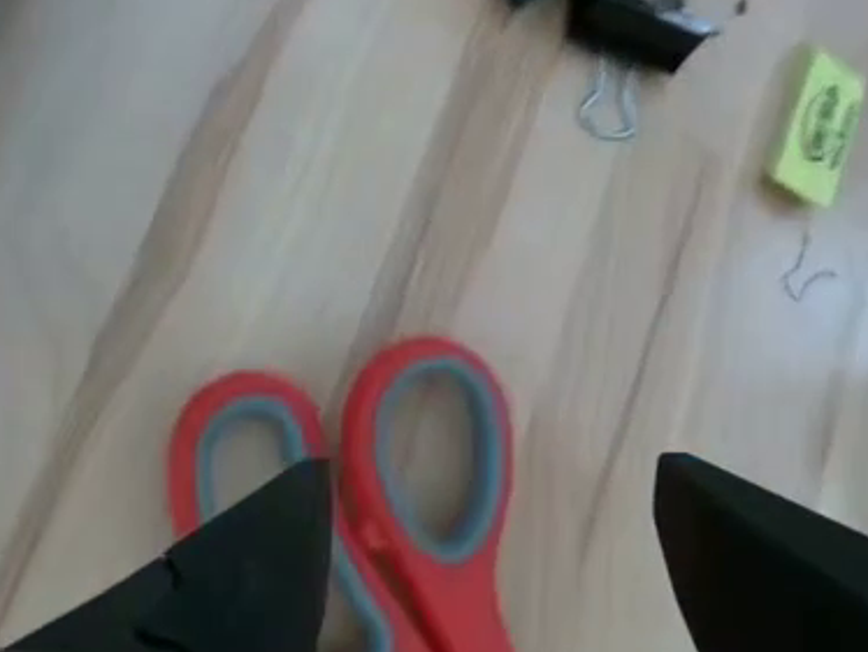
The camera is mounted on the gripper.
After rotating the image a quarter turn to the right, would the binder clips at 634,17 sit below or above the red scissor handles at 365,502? Below
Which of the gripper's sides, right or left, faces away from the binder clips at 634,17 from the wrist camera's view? Left
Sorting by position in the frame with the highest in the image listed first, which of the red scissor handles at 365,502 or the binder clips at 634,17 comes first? The binder clips
